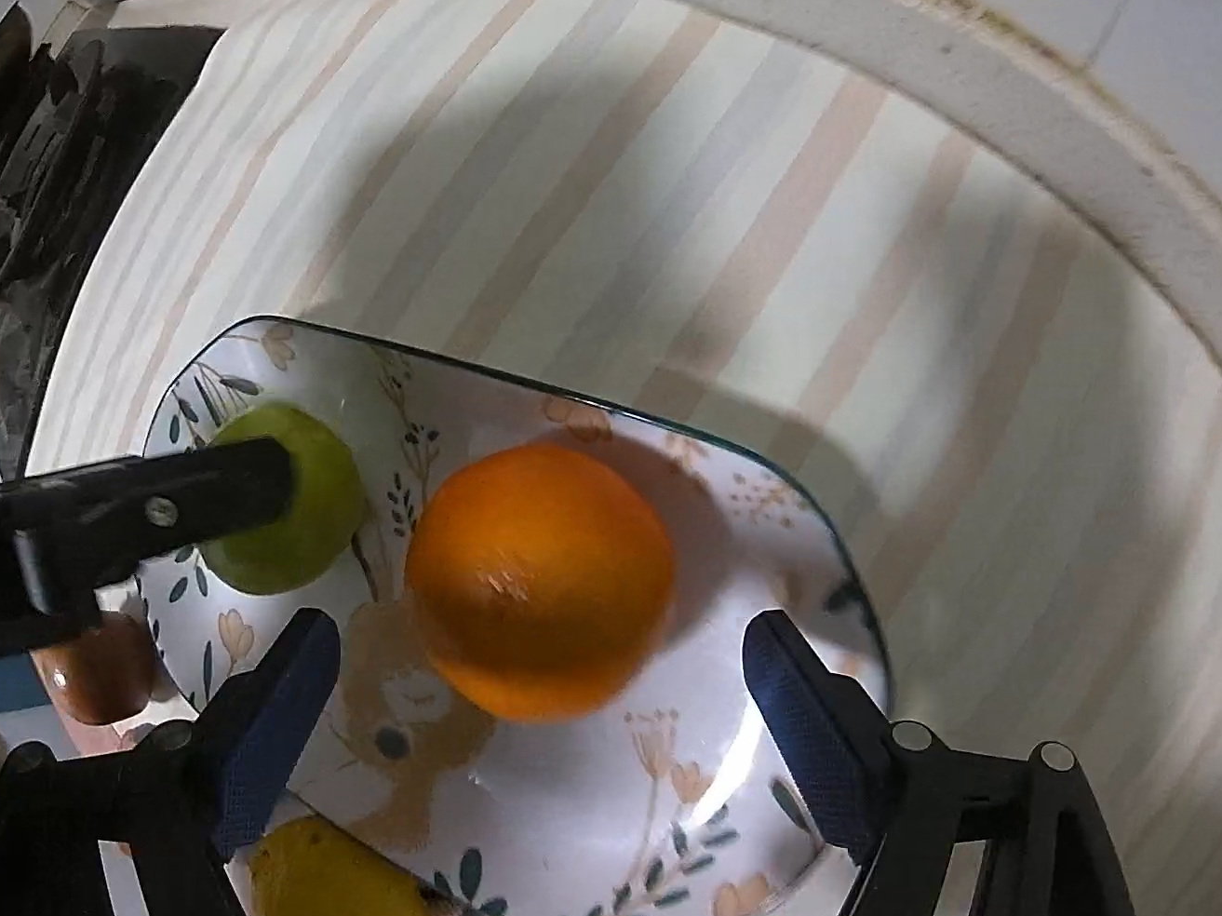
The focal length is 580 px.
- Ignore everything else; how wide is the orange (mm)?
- About 59 mm.
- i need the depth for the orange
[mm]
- It's 111 mm away.
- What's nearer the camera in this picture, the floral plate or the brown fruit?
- The floral plate, I think.
